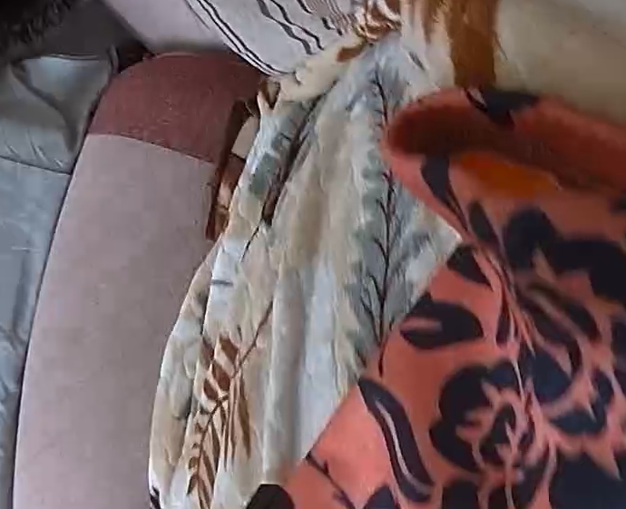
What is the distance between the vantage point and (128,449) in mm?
488

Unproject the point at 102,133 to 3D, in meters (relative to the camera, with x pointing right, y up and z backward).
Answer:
(-0.211, 0.122, -0.517)

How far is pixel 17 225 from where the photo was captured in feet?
1.869

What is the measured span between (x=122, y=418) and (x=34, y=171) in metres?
0.290

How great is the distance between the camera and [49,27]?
0.599 metres

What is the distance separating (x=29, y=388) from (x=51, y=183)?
218mm

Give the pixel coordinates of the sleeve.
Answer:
(552, 394)

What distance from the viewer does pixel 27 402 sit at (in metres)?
0.542

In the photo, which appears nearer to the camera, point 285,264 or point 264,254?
point 285,264

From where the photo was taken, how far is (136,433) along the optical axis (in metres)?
0.488

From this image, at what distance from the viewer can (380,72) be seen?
304 mm

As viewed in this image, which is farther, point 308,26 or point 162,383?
point 162,383

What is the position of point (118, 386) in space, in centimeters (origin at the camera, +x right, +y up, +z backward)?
(-18.5, -11.4, -48.8)

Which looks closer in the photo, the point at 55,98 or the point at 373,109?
the point at 373,109

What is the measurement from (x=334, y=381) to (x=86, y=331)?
0.336 m

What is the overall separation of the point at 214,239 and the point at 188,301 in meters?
0.058

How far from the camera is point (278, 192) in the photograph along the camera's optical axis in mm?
394

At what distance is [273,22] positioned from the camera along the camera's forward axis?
1.261ft
